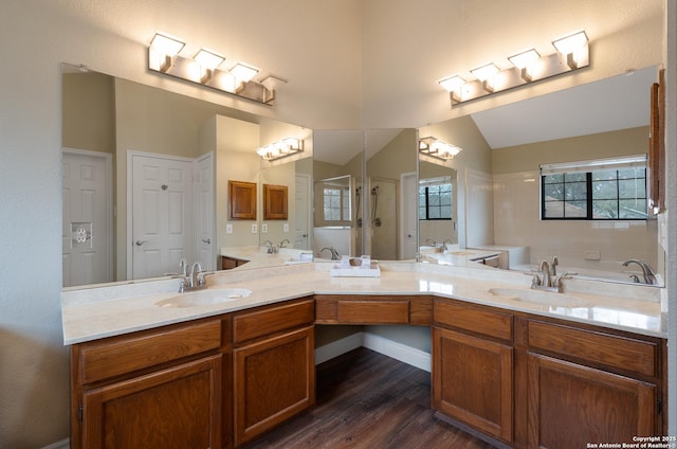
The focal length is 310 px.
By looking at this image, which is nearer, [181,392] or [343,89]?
[181,392]

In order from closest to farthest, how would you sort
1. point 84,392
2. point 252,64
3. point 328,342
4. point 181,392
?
point 84,392 → point 181,392 → point 252,64 → point 328,342

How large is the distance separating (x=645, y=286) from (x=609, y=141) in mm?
807

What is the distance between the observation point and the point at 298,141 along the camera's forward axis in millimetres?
2670

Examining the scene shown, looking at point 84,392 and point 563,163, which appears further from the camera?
point 563,163

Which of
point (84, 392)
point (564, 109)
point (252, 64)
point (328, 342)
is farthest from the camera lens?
point (328, 342)

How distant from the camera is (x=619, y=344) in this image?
130cm

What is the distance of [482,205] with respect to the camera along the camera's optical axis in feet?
7.37

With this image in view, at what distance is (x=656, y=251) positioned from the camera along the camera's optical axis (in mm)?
1597

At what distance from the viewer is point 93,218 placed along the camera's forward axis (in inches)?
65.7

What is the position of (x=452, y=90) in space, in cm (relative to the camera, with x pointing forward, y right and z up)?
(241, 89, 104)

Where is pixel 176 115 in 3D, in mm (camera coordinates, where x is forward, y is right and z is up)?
(1950, -1023, 683)

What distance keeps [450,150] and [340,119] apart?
112 cm

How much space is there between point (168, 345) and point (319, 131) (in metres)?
2.00

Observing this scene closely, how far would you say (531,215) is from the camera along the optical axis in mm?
2029

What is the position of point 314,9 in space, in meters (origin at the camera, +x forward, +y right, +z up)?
(2.76, -0.21, 1.92)

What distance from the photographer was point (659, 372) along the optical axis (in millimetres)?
1223

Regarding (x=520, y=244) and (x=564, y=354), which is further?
(x=520, y=244)

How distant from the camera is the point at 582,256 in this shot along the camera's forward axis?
1819 millimetres

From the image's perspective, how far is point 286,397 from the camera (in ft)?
6.02

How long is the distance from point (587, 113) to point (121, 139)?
2.71m

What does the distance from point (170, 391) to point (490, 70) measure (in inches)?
106

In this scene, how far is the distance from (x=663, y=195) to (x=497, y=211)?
3.33 feet
